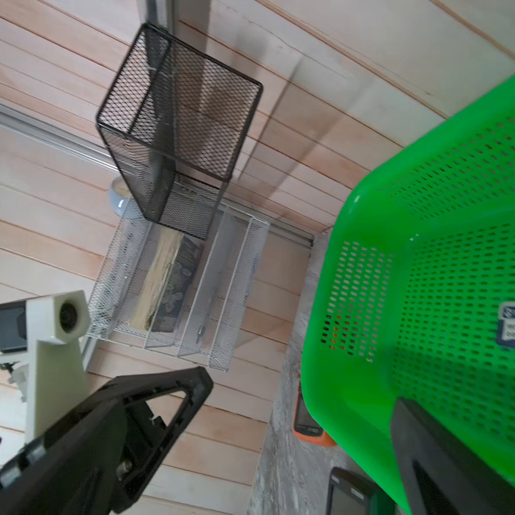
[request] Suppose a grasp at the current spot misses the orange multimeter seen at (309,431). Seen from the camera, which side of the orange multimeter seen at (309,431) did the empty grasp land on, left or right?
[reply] Left.
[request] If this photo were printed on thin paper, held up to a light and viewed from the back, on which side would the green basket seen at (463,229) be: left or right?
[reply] Left.
